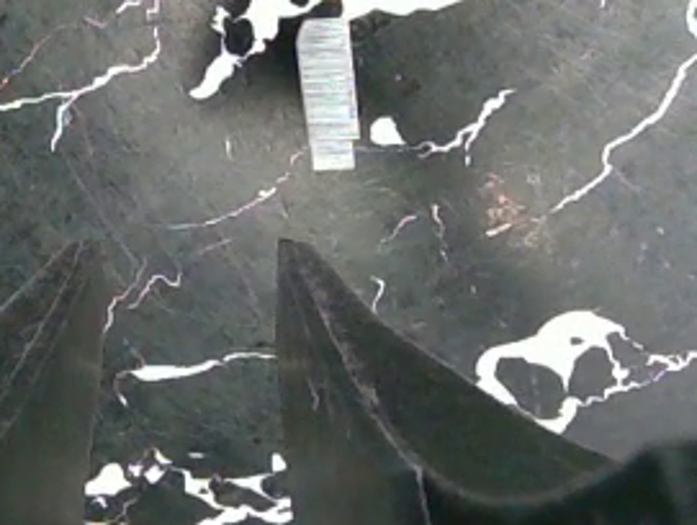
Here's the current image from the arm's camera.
pixel (405, 145) distance from lens ... 7.4 in
measured depth of pixel (631, 86) ... 7.0 in
nearer of pixel (482, 474) and pixel (569, 428) ... pixel (482, 474)
